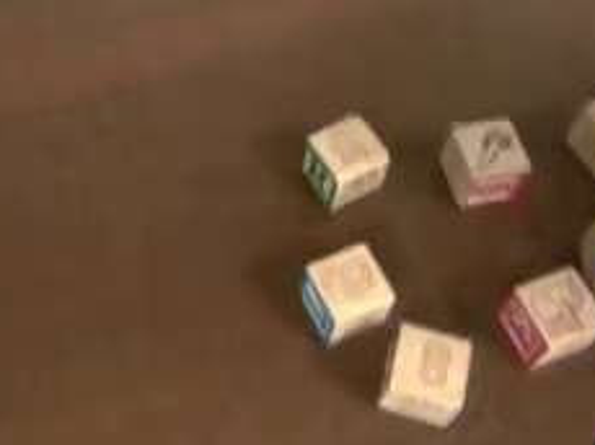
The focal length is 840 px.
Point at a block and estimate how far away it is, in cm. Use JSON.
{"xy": [428, 366], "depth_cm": 35.4}
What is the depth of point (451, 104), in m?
0.460
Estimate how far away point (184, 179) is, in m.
0.439
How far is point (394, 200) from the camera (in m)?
0.430
